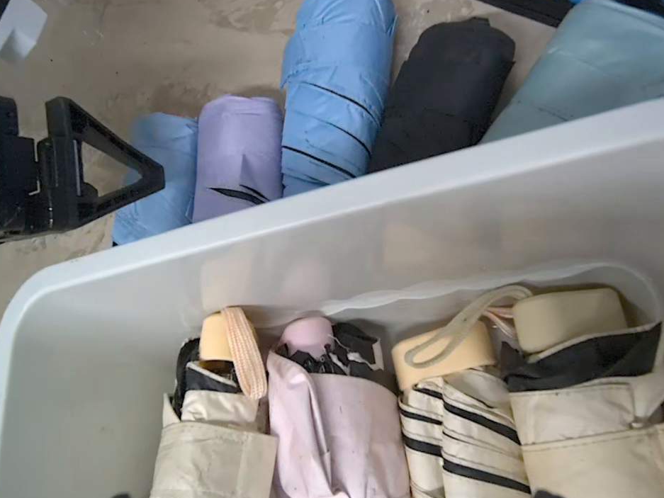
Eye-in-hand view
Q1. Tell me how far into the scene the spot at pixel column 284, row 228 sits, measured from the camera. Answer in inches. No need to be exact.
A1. 7in

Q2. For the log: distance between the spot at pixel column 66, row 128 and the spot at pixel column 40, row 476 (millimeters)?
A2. 163mm

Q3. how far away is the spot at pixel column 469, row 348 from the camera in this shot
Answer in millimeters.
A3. 245mm

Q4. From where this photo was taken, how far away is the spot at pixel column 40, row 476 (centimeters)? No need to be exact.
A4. 21cm

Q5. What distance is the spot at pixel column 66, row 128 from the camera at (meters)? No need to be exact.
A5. 0.26m

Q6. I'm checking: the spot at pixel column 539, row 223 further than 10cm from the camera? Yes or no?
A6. yes

